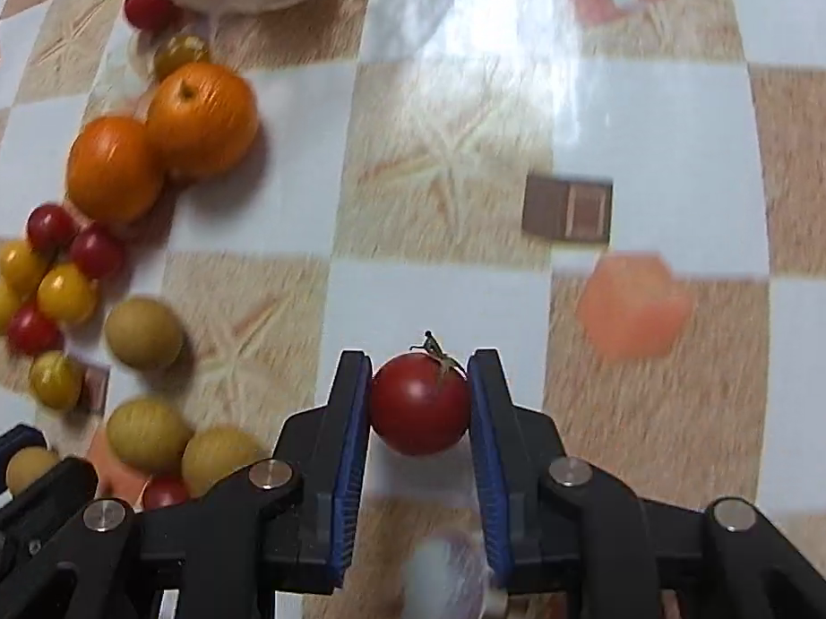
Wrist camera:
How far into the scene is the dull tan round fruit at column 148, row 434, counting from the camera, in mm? About 139 millimetres from the camera.
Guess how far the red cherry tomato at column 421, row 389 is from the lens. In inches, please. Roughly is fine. Around 4 inches.
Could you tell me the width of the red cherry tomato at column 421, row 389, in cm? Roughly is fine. Roughly 2 centimetres.
